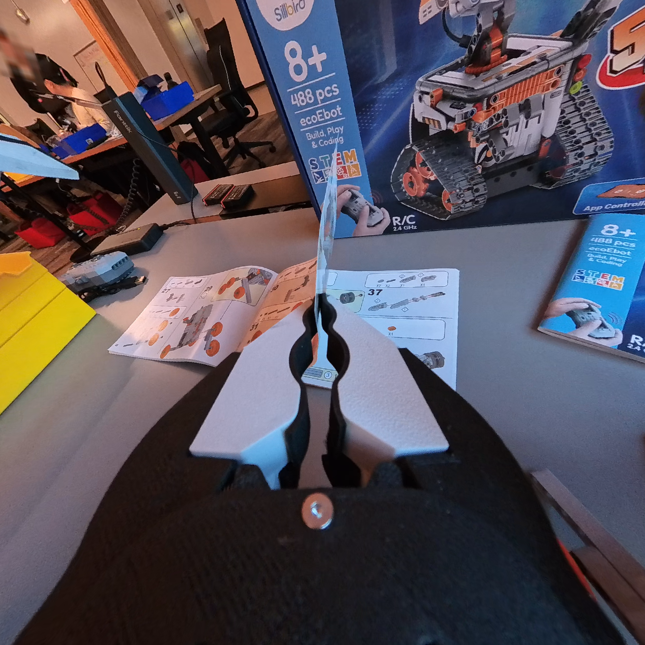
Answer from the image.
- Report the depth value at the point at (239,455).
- Close to 6 cm.
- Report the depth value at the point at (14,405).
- Close to 32 cm.
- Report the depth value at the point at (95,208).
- Close to 295 cm.
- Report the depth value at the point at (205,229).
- Close to 45 cm.
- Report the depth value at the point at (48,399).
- Close to 30 cm.
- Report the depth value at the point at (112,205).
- Close to 310 cm.
